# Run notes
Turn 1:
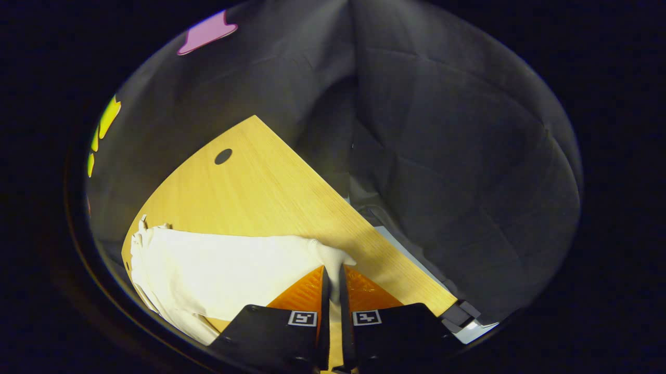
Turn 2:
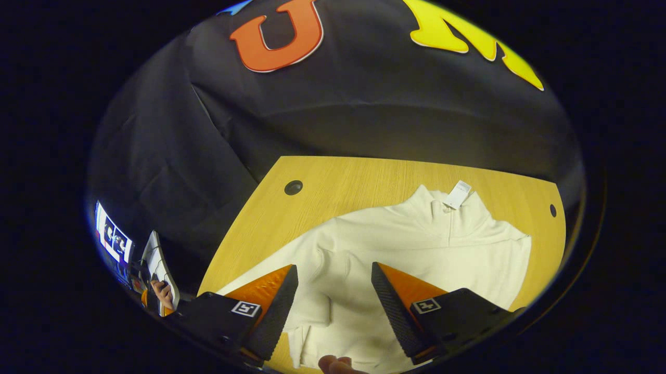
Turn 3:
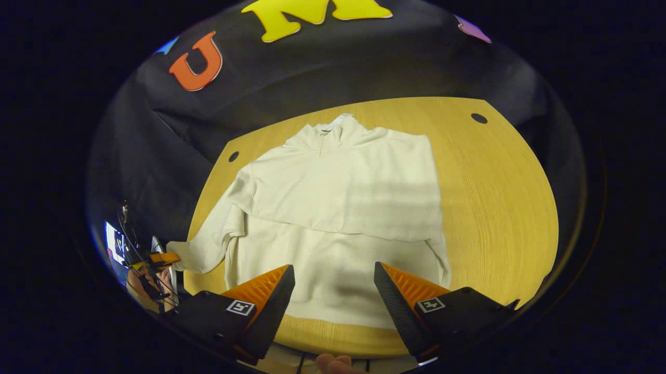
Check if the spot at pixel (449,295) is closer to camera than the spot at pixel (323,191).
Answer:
Yes.
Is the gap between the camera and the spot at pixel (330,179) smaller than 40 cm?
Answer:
Yes.
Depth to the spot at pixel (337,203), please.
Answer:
29.1 cm.
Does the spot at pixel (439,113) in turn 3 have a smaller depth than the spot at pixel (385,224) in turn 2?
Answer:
No.
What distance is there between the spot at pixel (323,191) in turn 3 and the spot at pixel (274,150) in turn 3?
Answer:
24.4 cm.
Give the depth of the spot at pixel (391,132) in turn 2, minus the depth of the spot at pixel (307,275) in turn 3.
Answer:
15.4 cm.
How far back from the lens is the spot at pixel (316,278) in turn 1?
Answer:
10.8 cm.
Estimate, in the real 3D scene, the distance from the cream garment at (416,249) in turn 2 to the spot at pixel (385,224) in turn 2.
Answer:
8.3 cm.
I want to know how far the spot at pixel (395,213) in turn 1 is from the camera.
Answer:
67.1 cm.
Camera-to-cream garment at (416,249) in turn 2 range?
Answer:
25.7 cm.
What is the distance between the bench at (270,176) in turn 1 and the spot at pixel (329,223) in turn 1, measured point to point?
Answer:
14.0 cm.
